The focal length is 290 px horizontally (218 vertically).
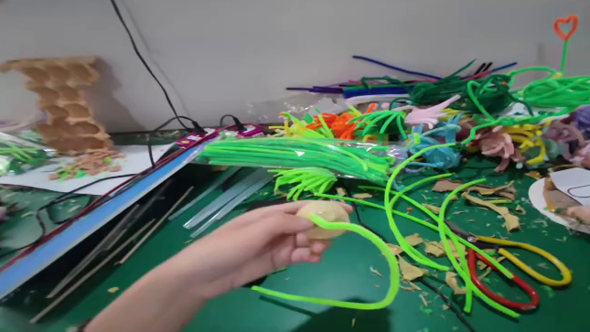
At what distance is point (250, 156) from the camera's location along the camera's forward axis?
0.51 m

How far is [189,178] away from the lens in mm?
608

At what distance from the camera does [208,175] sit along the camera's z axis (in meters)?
0.60

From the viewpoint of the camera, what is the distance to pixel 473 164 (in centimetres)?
46.1

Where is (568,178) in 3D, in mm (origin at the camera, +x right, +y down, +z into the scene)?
(400, 23, 361)

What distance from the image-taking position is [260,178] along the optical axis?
1.793 feet

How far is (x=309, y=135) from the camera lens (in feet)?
1.83

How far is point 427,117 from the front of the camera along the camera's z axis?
1.496ft

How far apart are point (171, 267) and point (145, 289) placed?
0.065 feet

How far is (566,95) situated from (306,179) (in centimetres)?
40.6

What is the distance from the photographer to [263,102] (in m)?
0.70

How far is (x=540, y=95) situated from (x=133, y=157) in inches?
32.66

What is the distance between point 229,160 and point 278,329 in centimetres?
33.4

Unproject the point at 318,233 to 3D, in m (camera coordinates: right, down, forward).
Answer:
(0.017, 0.062, 0.198)

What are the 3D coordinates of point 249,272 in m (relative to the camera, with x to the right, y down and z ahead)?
(-0.032, 0.102, 0.212)

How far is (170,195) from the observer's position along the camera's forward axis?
580 millimetres

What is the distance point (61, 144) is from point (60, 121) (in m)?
0.07
